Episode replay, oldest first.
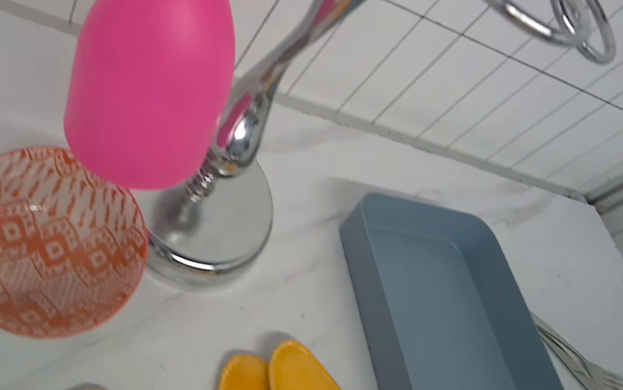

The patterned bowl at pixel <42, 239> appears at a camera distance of 11 inches.
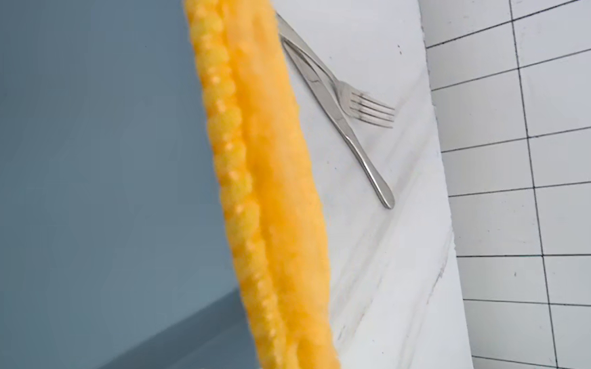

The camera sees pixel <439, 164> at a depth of 23 inches.
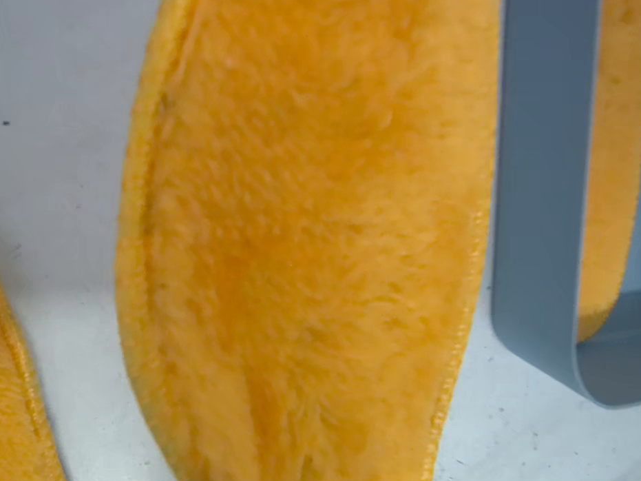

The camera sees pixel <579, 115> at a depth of 7 inches.
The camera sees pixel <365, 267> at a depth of 5 inches.
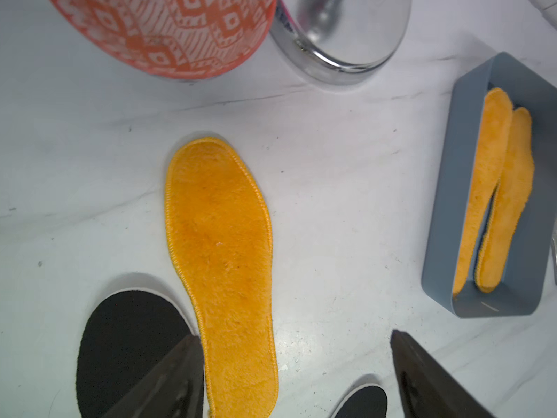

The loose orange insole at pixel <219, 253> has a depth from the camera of 8 inches.
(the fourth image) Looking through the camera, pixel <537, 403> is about 16 inches away.
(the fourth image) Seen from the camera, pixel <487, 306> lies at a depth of 11 inches.
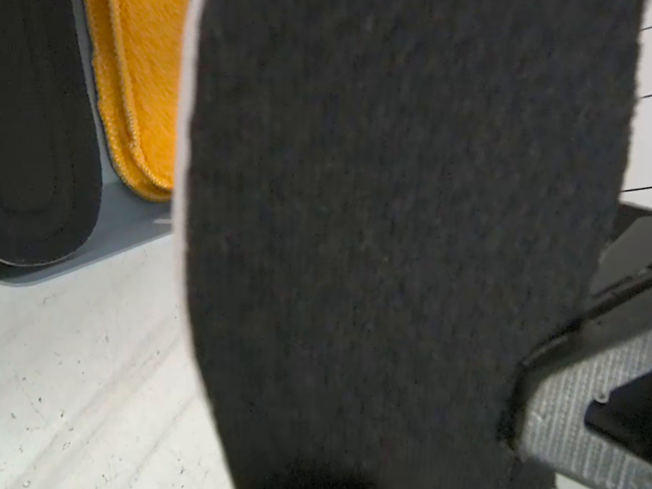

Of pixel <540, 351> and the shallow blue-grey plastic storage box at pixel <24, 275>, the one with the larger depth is the shallow blue-grey plastic storage box at pixel <24, 275>.
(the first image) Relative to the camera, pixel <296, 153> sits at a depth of 21 inches.
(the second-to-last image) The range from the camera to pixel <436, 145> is 11 inches.
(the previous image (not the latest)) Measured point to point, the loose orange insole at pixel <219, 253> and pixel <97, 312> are 3 inches apart.
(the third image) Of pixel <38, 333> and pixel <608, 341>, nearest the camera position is pixel <38, 333>.
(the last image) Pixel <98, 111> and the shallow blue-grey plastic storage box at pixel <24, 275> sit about 4 inches from each other.
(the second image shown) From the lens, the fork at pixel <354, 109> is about 16 inches away.
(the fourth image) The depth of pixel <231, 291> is 8 inches.
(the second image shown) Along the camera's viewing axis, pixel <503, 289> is 24 inches out.
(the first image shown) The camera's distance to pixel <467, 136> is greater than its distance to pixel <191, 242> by 13 inches.
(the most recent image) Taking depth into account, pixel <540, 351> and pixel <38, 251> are 7 inches apart.
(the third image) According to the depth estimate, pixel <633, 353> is 9 inches from the camera.
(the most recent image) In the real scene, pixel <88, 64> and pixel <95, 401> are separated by 6 inches, point to point.
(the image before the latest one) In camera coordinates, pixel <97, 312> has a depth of 6 inches.
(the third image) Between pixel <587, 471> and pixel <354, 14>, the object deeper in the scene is pixel <587, 471>.
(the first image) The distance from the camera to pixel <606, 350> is 27 inches.
